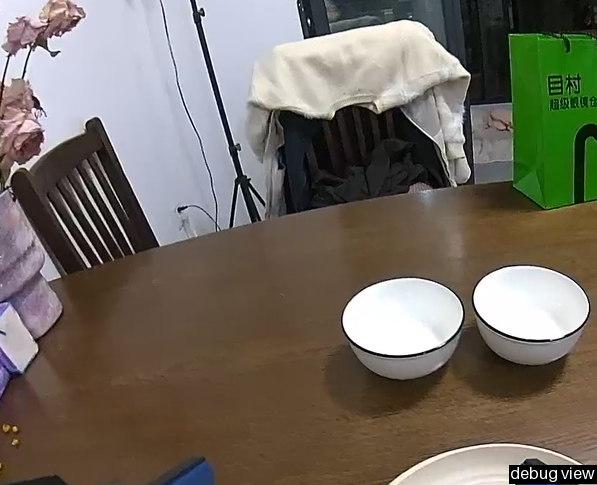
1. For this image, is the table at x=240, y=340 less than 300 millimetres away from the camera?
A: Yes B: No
B
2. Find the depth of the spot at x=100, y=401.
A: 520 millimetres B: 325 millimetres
A
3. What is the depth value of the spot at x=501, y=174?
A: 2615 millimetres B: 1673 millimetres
A
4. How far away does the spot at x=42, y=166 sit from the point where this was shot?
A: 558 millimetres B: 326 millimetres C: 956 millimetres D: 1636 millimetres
C
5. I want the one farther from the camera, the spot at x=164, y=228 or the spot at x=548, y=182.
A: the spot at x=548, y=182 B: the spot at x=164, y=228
B
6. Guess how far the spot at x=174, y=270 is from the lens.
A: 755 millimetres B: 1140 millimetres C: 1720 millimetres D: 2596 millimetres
A
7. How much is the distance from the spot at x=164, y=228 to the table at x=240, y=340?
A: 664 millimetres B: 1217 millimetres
B
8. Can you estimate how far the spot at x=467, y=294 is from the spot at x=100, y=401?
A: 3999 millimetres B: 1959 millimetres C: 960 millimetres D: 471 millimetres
D
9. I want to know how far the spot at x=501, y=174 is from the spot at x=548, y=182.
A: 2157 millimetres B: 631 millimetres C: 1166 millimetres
A
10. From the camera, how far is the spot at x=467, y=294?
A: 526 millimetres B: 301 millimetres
A
